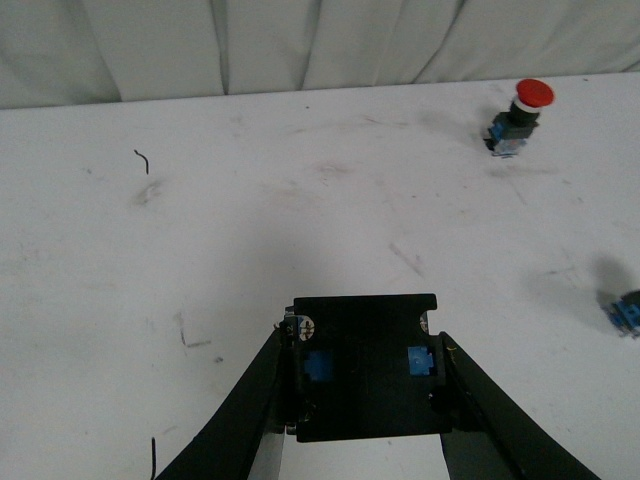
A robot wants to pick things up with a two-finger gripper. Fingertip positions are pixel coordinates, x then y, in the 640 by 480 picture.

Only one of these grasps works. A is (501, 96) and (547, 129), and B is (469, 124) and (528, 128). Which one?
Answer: A

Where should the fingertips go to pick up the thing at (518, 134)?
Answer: [[494, 100], [548, 127]]

